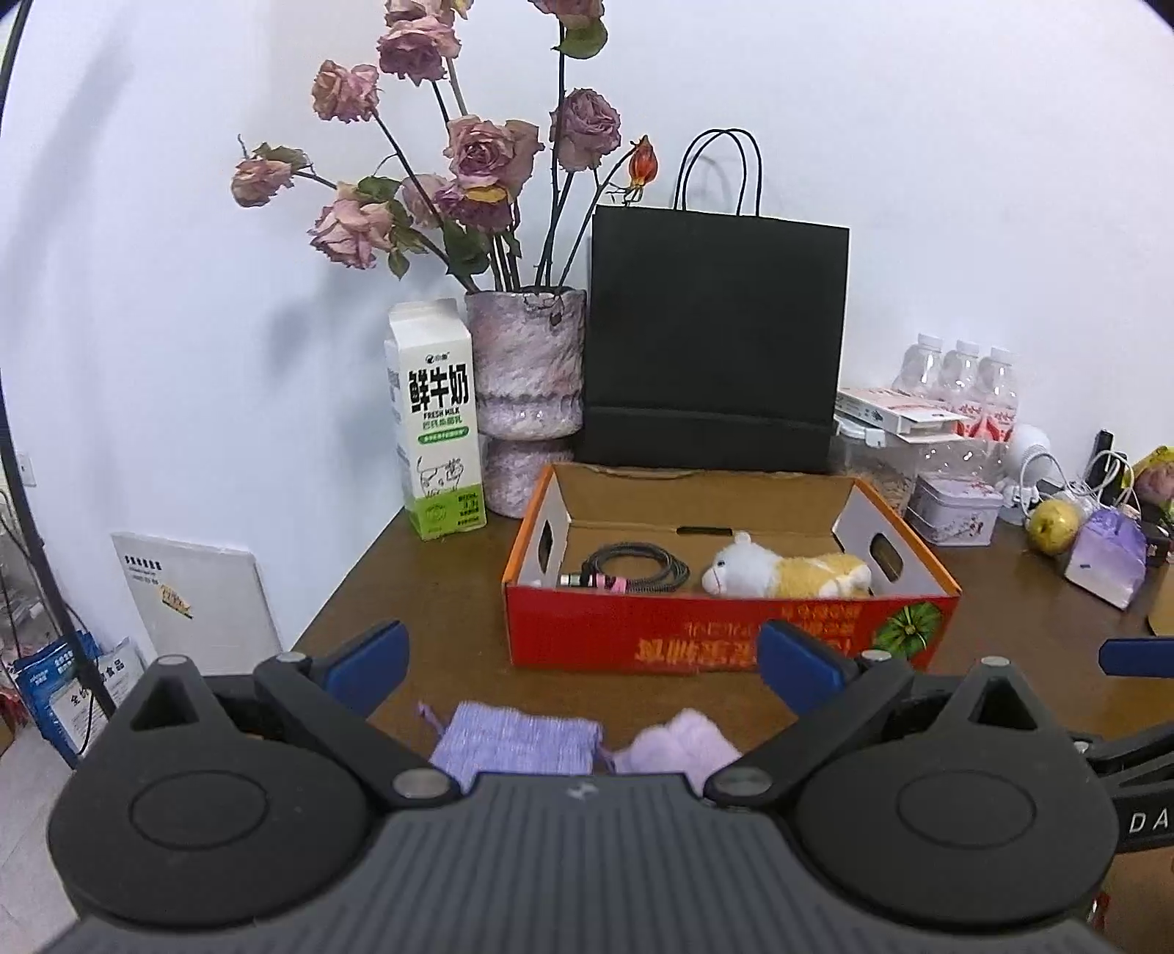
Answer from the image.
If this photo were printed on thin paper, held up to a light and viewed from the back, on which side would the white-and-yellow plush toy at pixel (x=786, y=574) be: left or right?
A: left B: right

A

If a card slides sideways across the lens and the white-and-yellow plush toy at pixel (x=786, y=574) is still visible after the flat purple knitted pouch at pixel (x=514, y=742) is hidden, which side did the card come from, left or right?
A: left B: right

A

